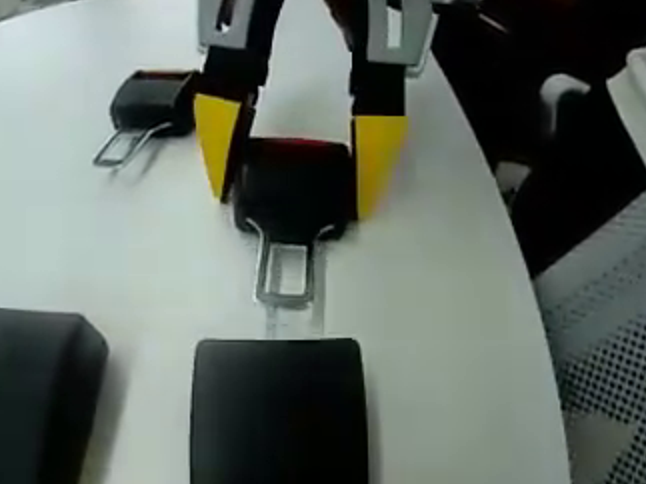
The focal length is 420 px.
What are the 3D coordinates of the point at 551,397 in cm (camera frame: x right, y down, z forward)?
(9.6, 5.9, 14.8)

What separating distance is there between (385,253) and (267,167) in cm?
6.3

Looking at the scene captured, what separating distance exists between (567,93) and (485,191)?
58.0cm

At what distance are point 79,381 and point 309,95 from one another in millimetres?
220

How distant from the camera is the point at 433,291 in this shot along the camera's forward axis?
17.5 centimetres

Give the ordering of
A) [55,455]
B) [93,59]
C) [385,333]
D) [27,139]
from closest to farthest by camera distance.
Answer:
1. [55,455]
2. [385,333]
3. [27,139]
4. [93,59]

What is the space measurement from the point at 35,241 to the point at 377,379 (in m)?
0.167

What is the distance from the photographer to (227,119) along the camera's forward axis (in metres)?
0.174

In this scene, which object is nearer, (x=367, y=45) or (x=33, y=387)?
(x=33, y=387)

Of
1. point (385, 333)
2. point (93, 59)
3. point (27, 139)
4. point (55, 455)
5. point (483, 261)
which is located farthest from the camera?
point (93, 59)

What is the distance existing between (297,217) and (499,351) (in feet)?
0.325

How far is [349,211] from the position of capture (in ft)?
0.596

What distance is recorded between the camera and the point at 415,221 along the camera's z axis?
0.659ft

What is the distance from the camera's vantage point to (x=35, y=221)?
0.178 meters

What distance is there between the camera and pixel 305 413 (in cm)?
10.4

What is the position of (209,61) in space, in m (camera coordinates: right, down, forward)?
(-0.047, -0.081, 0.169)

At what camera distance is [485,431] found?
0.447ft

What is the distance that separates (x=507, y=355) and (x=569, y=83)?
702 millimetres

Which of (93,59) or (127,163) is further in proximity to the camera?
(93,59)

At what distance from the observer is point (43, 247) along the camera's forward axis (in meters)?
0.168

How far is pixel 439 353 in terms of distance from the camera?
156 mm

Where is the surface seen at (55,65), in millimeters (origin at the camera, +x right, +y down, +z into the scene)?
(-227, -168, 297)

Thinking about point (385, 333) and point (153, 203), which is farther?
point (153, 203)
